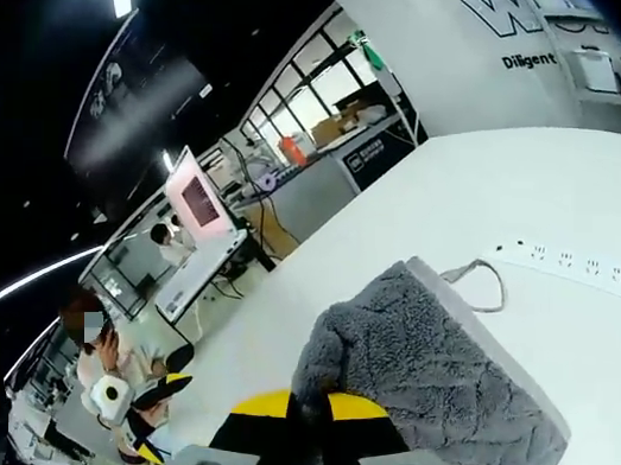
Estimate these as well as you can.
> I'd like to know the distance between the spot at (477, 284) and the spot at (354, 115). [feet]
9 feet
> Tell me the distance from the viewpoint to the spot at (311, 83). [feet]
13 feet
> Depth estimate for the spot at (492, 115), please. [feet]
5 feet
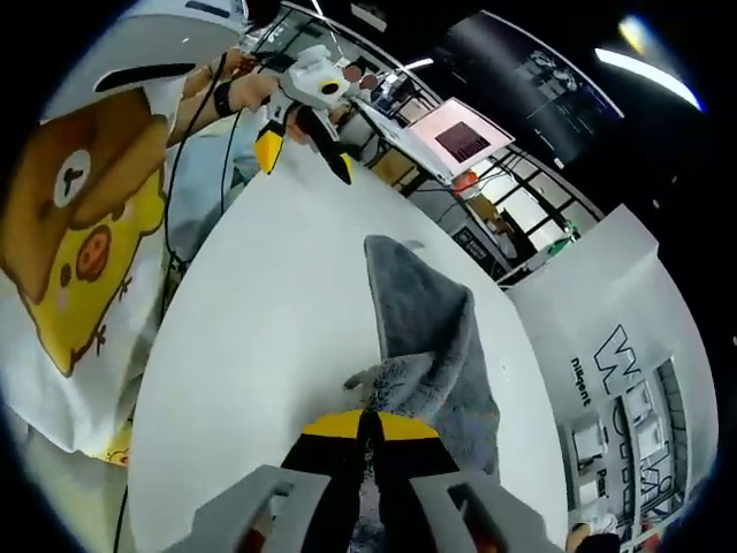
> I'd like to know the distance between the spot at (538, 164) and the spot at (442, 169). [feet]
14 feet
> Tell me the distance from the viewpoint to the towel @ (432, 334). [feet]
1 foot
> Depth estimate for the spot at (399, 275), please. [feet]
1 foot
